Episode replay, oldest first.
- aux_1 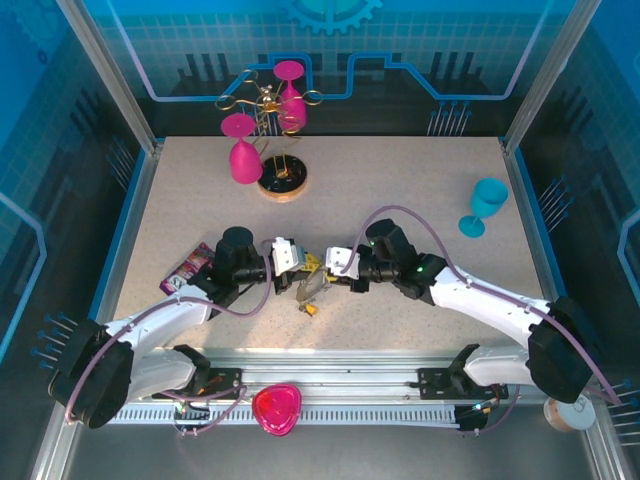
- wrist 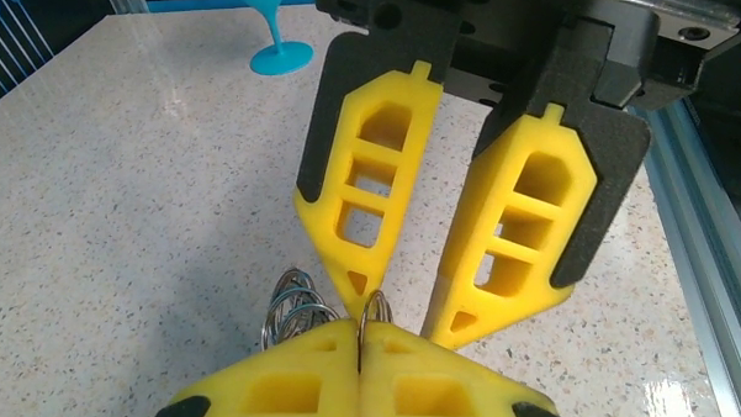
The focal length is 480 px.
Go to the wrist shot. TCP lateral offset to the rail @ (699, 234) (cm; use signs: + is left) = -21.9
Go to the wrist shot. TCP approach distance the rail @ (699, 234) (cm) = 19.2
